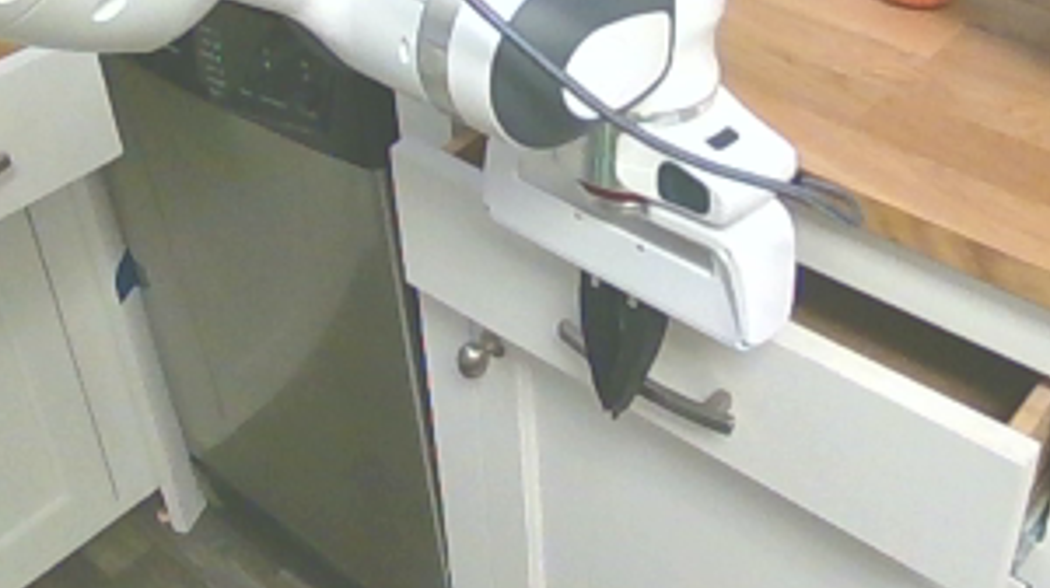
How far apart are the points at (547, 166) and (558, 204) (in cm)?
2.2
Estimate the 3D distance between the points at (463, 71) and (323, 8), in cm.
8.8
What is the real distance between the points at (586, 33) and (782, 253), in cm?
18.2
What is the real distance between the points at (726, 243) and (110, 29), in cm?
34.3
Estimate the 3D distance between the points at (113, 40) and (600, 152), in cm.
30.8
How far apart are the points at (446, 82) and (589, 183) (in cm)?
14.6
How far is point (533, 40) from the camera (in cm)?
57.0
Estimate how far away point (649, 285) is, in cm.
73.0
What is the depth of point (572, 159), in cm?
70.1
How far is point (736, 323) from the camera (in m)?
0.691
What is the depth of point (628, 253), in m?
0.734
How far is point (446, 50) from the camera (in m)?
0.589
